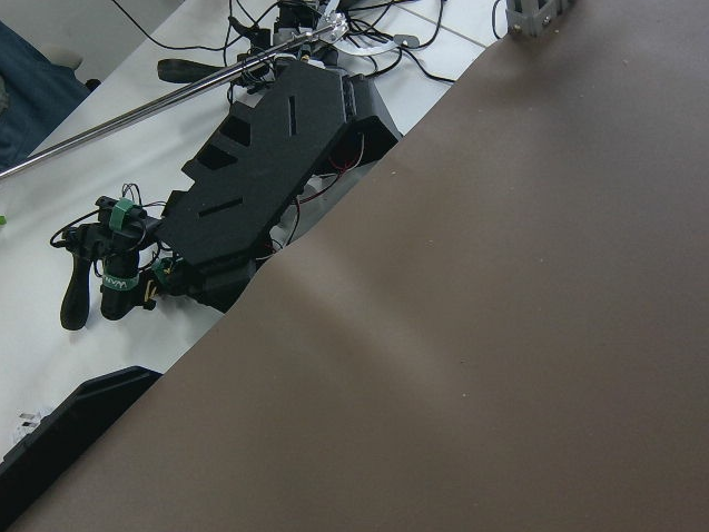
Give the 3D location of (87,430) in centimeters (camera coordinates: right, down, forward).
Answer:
(-24.3, 15.0, 47.0)

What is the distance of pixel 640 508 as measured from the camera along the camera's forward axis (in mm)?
303

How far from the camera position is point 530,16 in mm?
455

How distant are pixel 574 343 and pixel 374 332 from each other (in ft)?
0.488

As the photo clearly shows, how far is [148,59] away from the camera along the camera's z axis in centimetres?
92.8

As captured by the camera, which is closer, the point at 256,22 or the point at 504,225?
the point at 504,225

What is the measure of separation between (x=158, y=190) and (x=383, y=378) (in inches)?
20.35

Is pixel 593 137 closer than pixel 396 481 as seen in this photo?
No

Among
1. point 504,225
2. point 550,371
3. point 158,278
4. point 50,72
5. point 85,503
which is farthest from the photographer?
point 50,72

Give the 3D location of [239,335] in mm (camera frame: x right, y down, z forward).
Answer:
(-103, 63, 467)

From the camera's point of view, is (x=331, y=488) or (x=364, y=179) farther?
(x=364, y=179)

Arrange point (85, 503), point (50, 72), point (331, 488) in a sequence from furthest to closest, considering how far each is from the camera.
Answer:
point (50, 72) > point (85, 503) > point (331, 488)

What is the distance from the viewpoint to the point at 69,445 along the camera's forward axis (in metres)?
0.468

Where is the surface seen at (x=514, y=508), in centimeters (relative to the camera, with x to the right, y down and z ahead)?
(10.2, 15.4, 32.9)

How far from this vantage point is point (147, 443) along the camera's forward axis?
458 millimetres

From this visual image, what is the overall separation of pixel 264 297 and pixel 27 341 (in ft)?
1.559

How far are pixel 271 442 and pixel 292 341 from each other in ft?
0.273

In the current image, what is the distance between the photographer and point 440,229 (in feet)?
1.417

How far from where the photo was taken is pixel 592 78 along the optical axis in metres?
0.434

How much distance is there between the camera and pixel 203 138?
0.773 m

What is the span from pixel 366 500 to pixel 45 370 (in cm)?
54.0

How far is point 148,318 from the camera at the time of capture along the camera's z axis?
661 millimetres

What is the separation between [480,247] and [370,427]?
16.4 centimetres
